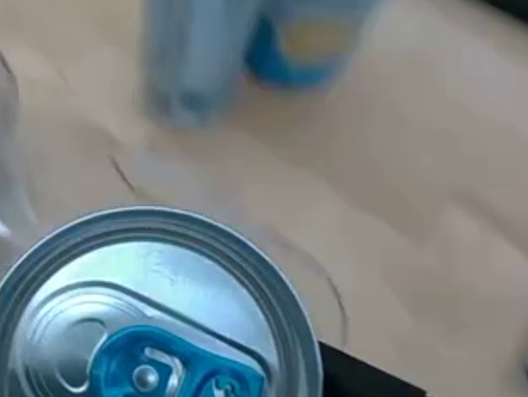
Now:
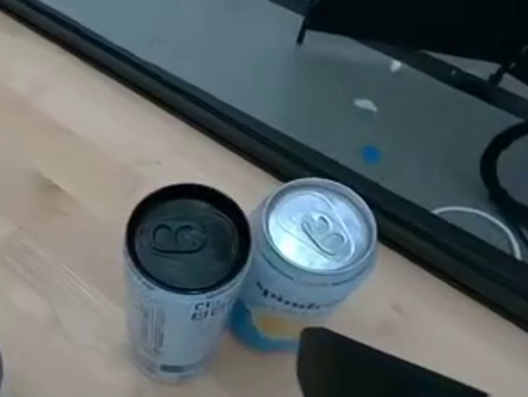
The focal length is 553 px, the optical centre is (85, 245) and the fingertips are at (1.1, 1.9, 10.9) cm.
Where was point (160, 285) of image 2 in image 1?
out of view
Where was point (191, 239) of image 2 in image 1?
out of view
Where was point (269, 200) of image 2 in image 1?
out of view
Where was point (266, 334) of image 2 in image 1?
[293, 58]
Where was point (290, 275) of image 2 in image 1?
out of view
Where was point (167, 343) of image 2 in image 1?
[192, 45]
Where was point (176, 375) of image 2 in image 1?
[195, 116]
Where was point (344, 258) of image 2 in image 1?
out of view
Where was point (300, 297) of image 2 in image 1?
out of view
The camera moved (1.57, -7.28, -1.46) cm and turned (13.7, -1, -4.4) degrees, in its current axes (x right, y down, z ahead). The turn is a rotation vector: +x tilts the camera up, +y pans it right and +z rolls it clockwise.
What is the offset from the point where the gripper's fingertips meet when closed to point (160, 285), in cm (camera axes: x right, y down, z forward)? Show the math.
Match in image 1: out of view, so can't triangulate
Estimated depth ≈ 22.9 cm
Right of the camera = (x − centre x) × depth / focal length = (160 − 85) × 22.9 / 553 = 3.1 cm
Down from the camera = (y − centre y) × depth / focal length = (285 − 245) × 22.9 / 553 = 1.7 cm
From the fingertips = (right, down, depth) − fingertips = (3.1, 1.7, 22.9) − (1.1, 1.9, 10.9) = (2.0, -0.2, 12.0) cm
Would the fingertips close on that exact spot? no
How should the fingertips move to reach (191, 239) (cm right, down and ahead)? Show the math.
Match in image 1: out of view, so can't triangulate
Estimated depth ≈ 23.7 cm
Right of the camera = (x − centre x) × depth / focal length = (191 − 85) × 23.7 / 553 = 4.5 cm
Down from the camera = (y − centre y) × depth / focal length = (239 − 245) × 23.7 / 553 = -0.3 cm
From the fingertips = (right, down, depth) − fingertips = (4.5, -0.3, 23.7) − (1.1, 1.9, 10.9) = (3.4, -2.2, 12.8) cm
Would the fingertips close on that exact spot? no
